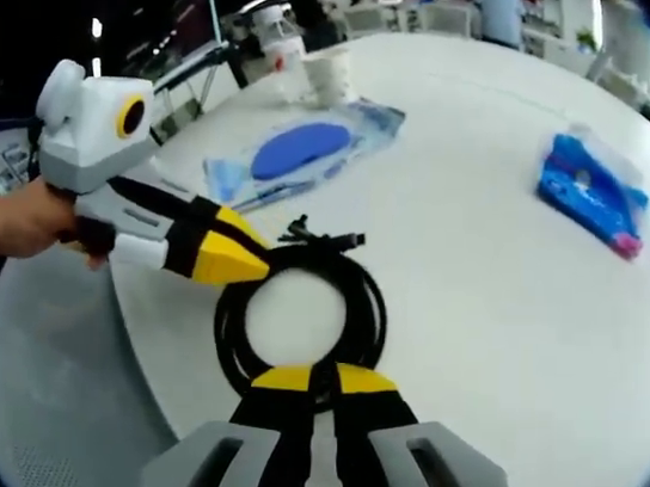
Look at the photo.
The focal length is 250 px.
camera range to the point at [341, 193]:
21.3 cm.
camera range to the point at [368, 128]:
25.1 cm.
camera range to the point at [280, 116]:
35.5 cm.
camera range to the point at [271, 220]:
21.6 cm.
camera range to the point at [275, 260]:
17.2 cm.
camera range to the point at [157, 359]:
15.8 cm.
